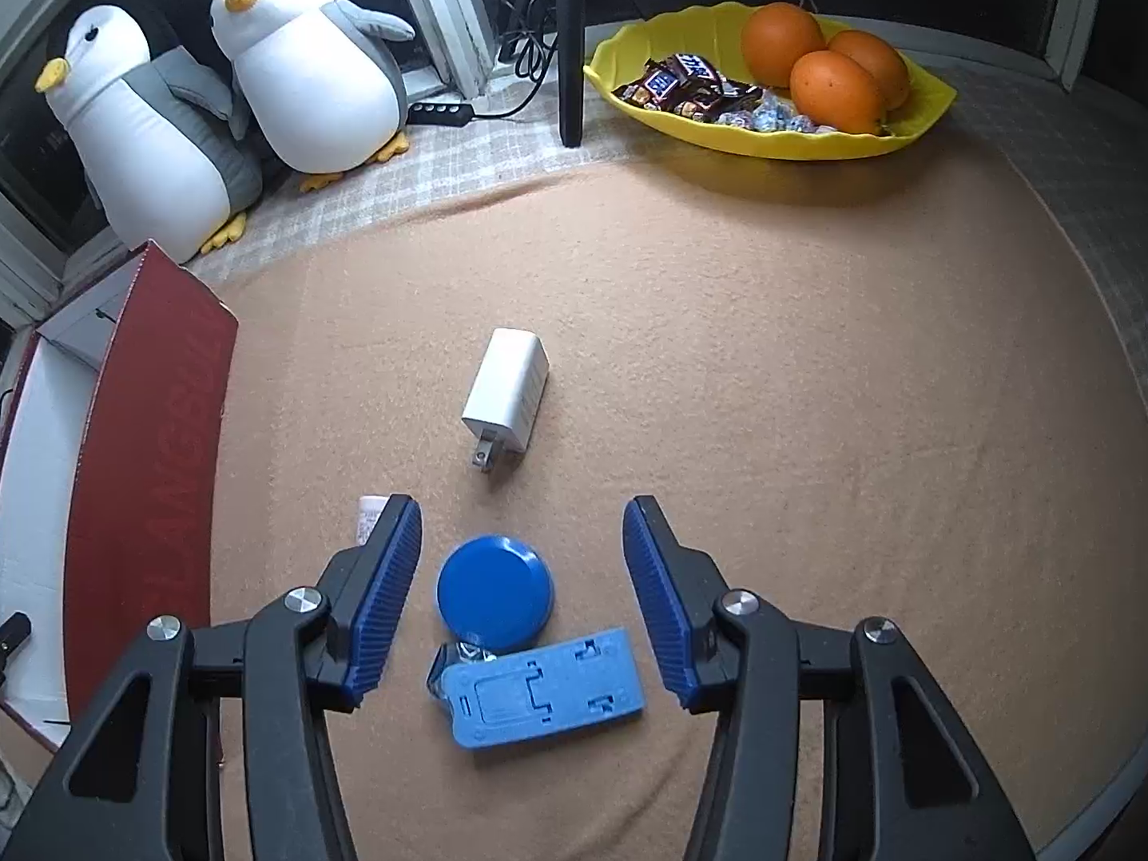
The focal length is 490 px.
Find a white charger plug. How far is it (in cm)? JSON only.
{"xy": [506, 392], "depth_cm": 21.3}
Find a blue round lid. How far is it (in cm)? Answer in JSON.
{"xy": [493, 587], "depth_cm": 19.6}
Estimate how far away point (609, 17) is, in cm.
38.4
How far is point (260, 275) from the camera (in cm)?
35.2
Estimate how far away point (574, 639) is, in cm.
19.1
